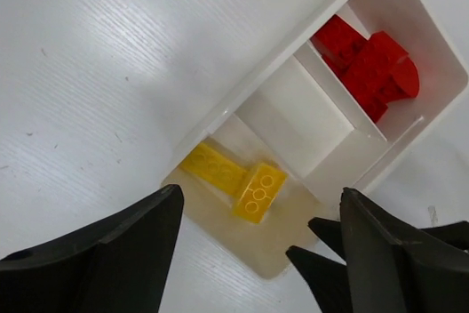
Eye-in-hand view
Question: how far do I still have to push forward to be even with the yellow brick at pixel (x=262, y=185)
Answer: 11.3 centimeters

